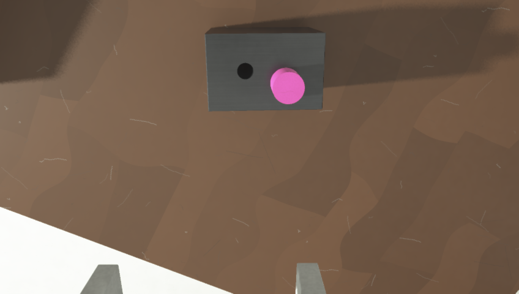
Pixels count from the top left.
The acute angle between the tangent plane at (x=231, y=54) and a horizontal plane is 0 degrees.
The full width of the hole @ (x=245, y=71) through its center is 11 millimeters.
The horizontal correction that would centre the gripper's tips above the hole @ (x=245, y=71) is 23 millimeters.
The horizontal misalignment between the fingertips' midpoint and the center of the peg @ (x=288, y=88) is 42 millimeters.
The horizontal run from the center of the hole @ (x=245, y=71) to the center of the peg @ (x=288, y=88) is 29 millimeters.
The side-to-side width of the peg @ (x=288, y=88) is 21 millimeters.
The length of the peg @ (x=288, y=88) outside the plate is 18 millimeters.
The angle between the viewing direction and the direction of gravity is 20 degrees.
